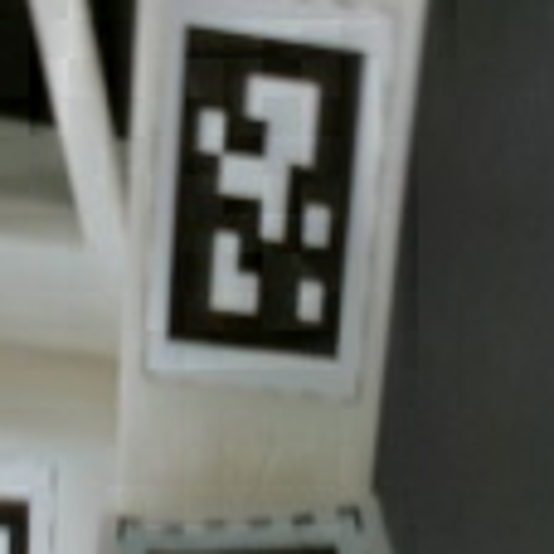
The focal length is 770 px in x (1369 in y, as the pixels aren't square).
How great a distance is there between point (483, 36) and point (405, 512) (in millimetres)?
72

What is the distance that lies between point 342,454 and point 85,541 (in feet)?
0.118

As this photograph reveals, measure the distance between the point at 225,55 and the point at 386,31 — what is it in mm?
20

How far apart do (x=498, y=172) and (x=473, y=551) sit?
0.193 feet

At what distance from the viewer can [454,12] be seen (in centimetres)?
19.0

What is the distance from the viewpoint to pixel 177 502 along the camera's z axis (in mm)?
99

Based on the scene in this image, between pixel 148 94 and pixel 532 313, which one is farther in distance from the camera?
pixel 532 313

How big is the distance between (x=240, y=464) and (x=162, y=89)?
0.029 metres

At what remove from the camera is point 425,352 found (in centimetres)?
20.3

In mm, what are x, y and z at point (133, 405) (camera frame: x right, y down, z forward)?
(-18, 9, 97)

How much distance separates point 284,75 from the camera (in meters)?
0.094

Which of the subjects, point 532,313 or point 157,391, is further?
point 532,313

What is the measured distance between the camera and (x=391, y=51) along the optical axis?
0.315 ft

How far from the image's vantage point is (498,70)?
0.194 meters

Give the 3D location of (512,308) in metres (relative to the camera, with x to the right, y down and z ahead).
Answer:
(0.060, 0.005, 0.205)

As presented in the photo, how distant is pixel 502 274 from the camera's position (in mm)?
203

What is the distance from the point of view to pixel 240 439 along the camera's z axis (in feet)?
0.326

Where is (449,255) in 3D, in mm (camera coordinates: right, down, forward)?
(43, -3, 200)

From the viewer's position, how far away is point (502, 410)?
0.687 ft
